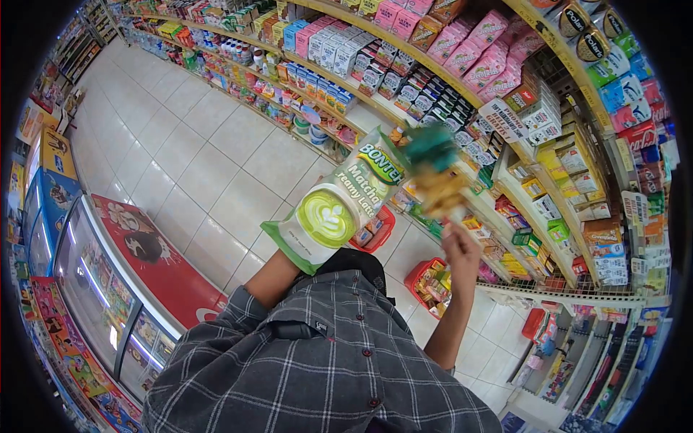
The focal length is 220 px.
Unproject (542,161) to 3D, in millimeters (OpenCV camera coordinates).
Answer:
(518, -153, 398)

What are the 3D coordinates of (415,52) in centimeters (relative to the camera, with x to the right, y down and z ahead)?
(16.6, -40.3, 40.5)

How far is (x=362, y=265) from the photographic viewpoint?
46.4 cm

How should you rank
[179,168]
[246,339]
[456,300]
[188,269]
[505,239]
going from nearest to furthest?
1. [246,339]
2. [456,300]
3. [505,239]
4. [188,269]
5. [179,168]

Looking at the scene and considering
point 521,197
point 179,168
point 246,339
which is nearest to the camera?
point 246,339

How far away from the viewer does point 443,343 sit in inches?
13.72

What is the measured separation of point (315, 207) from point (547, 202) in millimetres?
791

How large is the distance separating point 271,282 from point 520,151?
2.142 ft

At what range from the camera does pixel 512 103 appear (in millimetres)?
364

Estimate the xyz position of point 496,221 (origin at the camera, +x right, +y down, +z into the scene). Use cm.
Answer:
(65.6, 0.9, 81.2)

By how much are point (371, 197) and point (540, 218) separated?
2.390 ft

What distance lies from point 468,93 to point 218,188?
135.1cm

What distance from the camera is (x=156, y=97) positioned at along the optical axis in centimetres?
110.4

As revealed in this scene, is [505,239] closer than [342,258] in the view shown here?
No

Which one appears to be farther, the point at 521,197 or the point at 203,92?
the point at 203,92

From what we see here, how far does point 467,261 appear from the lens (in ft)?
1.094

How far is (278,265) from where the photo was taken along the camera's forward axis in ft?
1.246

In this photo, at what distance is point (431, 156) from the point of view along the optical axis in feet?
0.977

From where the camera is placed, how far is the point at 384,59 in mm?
533

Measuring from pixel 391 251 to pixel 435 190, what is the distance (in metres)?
1.087

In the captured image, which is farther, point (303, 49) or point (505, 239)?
point (505, 239)

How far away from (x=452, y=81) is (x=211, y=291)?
1.280 m

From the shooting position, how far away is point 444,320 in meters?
0.359
